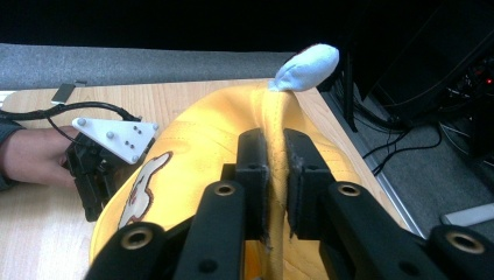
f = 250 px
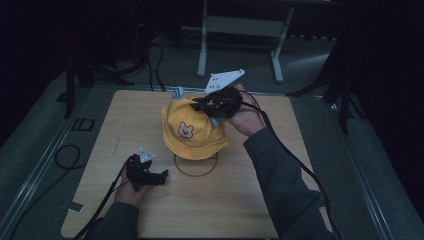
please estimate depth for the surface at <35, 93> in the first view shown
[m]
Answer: Roughly 0.44 meters
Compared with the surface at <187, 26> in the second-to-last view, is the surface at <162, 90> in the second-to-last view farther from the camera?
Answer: No
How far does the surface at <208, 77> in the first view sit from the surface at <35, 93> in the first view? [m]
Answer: Roughly 1.08 meters
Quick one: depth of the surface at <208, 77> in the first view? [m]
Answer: Roughly 1.47 meters
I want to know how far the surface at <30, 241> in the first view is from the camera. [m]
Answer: Roughly 0.31 meters
